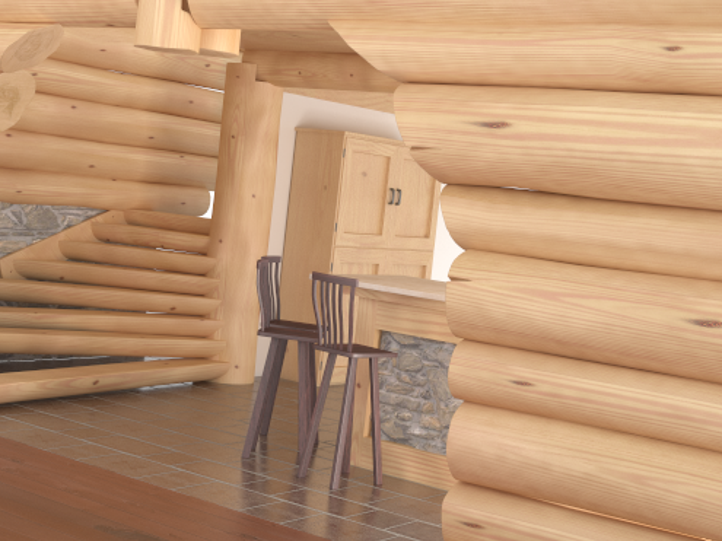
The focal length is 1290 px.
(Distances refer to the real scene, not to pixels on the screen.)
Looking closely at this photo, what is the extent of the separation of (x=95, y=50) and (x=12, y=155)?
1.30 meters

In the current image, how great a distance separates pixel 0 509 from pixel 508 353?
277cm

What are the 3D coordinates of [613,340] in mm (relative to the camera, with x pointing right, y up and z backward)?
(1156, -318, -6019)

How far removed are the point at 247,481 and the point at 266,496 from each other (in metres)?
0.34

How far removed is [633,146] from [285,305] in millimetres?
6866

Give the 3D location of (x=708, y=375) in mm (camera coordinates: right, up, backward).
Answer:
(1538, -462, -5845)

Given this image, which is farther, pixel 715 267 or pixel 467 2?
pixel 467 2

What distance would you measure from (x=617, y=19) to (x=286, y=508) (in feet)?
11.0

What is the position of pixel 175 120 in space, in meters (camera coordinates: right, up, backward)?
(-1.84, 1.49, -12.73)

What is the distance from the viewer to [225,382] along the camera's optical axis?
462 inches

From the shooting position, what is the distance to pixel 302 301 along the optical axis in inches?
484

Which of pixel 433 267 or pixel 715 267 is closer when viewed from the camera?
pixel 715 267

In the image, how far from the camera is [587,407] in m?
6.11

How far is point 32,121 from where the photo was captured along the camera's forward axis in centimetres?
1123

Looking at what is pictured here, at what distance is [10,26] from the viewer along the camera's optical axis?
28.3 feet

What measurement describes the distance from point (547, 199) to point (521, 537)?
1.63 meters

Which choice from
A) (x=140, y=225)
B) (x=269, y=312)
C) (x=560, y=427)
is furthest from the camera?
(x=140, y=225)

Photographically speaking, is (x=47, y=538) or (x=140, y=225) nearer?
(x=47, y=538)

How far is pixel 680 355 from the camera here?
19.2ft

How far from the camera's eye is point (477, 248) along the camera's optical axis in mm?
6632

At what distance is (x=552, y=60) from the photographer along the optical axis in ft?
20.6

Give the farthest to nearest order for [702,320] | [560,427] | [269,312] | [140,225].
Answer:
[140,225] → [269,312] → [560,427] → [702,320]

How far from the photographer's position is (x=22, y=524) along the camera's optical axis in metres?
6.58
